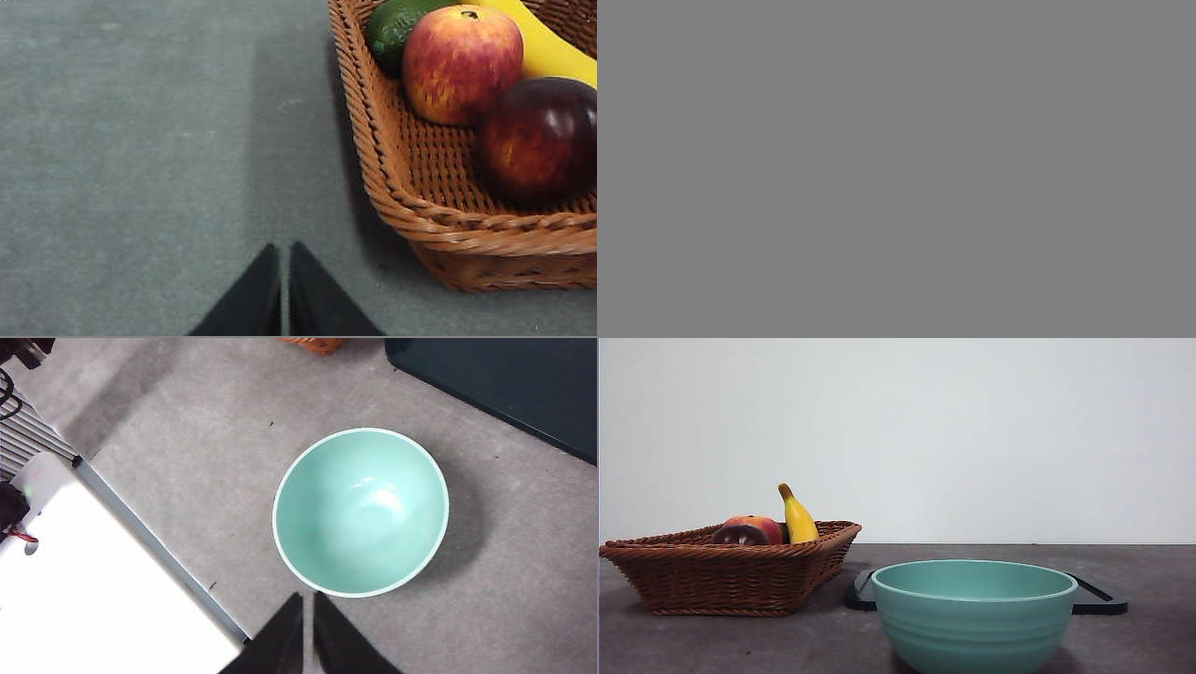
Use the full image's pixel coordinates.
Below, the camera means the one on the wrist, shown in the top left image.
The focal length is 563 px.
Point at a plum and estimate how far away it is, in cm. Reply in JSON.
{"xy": [543, 139], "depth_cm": 26.1}
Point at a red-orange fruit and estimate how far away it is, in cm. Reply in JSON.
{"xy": [462, 61], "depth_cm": 31.9}
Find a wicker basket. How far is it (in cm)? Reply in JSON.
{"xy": [462, 234], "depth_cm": 20.7}
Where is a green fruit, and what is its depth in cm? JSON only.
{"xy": [403, 19], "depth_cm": 38.2}
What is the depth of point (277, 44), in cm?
48.5
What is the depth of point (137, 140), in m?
0.366
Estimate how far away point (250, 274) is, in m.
0.106
